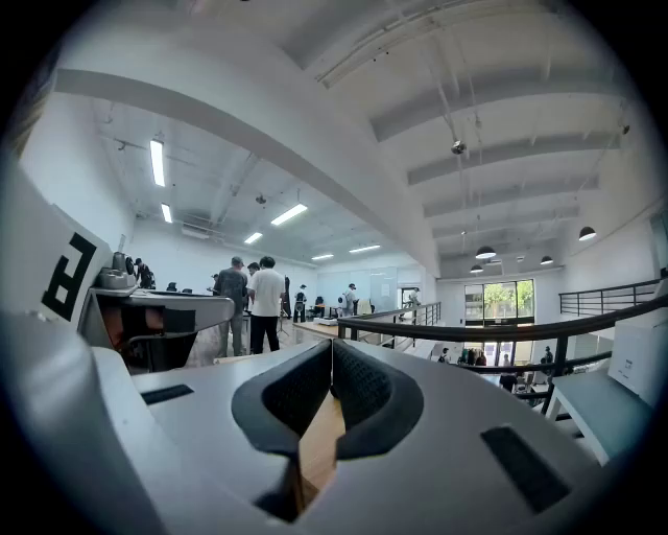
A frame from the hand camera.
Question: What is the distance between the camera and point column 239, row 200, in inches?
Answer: ~152.3in

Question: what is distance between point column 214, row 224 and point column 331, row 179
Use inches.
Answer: ~210.4in

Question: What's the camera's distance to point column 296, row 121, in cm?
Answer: ~100.8cm

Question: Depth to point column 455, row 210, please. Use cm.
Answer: ~353.1cm

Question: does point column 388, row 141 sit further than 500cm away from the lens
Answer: No

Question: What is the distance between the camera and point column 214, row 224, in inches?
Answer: ~182.7in

